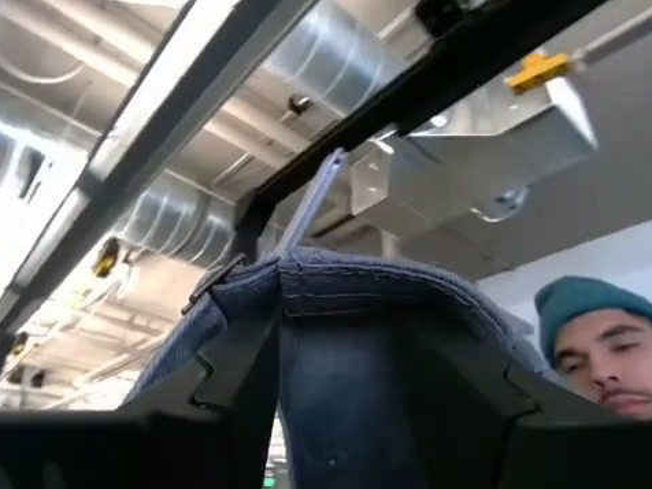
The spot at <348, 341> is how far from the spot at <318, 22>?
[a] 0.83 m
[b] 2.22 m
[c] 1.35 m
[c] 1.35 m
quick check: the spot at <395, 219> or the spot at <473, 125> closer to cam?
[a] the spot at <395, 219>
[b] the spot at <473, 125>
[b] the spot at <473, 125>
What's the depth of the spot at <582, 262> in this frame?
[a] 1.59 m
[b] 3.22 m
[b] 3.22 m
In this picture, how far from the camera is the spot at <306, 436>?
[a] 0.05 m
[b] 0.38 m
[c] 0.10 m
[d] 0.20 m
[c] 0.10 m
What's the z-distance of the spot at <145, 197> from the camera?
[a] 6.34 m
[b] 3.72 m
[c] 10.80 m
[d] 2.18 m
[d] 2.18 m
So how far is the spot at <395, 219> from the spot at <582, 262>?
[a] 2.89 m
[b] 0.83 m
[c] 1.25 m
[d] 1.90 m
[d] 1.90 m
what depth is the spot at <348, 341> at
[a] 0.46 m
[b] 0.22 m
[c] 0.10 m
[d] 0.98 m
[c] 0.10 m
